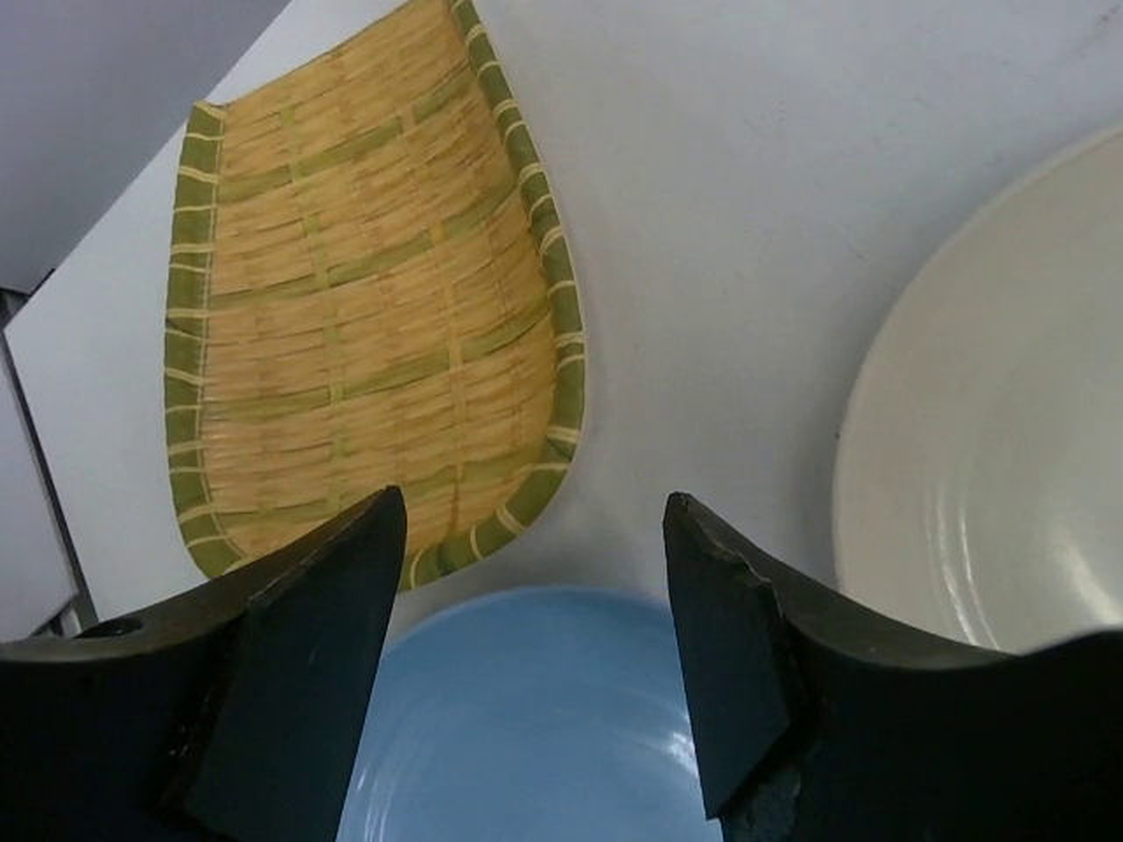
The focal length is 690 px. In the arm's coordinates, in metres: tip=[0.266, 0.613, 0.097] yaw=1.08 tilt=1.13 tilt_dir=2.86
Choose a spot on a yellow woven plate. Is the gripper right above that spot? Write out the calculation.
Yellow woven plate: at (376, 316)
Spot straight below the gripper: (630, 526)
Error right in the picture ≈ -0.095 m
Error up in the picture ≈ 0.078 m
Picture right, in the arm's axes = (cos(yaw), sin(yaw)) = (cos(1.08), sin(1.08)) = (0.471, 0.882)
Picture up, in the arm's axes = (-sin(yaw), cos(yaw)) = (-0.882, 0.471)
Move = error right × picture right + error up × picture up = -0.095 × (0.471, 0.882) + 0.078 × (-0.882, 0.471) = (-0.114, -0.047) m
Target = tip + move = (0.266, 0.613) + (-0.114, -0.047) = (0.152, 0.566) m
Length of the move = √((-0.114)² + (-0.047)²) = 0.123 m
Lined up (within 0.02 m)? 0.123 ≥ 0.02, so no
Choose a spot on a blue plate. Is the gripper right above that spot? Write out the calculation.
Blue plate: at (529, 720)
Spot straight below the gripper: (630, 526)
Error right in the picture ≈ -0.032 m
Error up in the picture ≈ -0.059 m
Picture right, in the arm's axes = (cos(yaw), sin(yaw)) = (cos(1.08), sin(1.08)) = (0.471, 0.882)
Picture up, in the arm's axes = (-sin(yaw), cos(yaw)) = (-0.882, 0.471)
Move = error right × picture right + error up × picture up = -0.032 × (0.471, 0.882) + (-0.059) × (-0.882, 0.471) = (0.037, -0.056) m
Target = tip + move = (0.266, 0.613) + (0.037, -0.056) = (0.303, 0.557) m
Length of the move = √(0.037² + (-0.056)²) = 0.067 m
Lined up (within 0.02 m)? 0.067 ≥ 0.02, so no
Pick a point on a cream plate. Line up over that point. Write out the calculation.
Cream plate: at (979, 465)
Spot straight below the gripper: (630, 526)
Error right in the picture ≈ 0.094 m
Error up in the picture ≈ 0.013 m
Picture right, in the arm's axes = (cos(yaw), sin(yaw)) = (cos(1.08), sin(1.08)) = (0.471, 0.882)
Picture up, in the arm's axes = (-sin(yaw), cos(yaw)) = (-0.882, 0.471)
Move = error right × picture right + error up × picture up = 0.094 × (0.471, 0.882) + 0.013 × (-0.882, 0.471) = (0.033, 0.089) m
Target = tip + move = (0.266, 0.613) + (0.033, 0.089) = (0.299, 0.702) m
Length of the move = √(0.033² + 0.089²) = 0.095 m
Lined up to begin with (within 0.02 m)? 0.095 ≥ 0.02, so no
